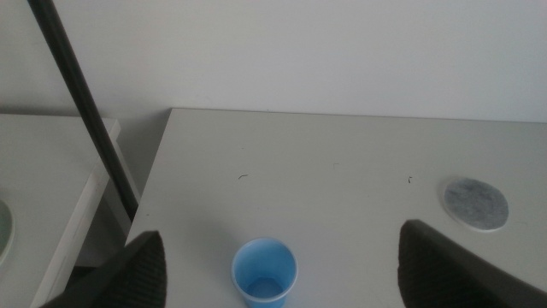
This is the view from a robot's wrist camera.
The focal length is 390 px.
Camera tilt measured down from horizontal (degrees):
47 degrees
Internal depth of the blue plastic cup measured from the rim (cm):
7.6 cm
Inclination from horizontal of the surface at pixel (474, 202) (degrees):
2 degrees
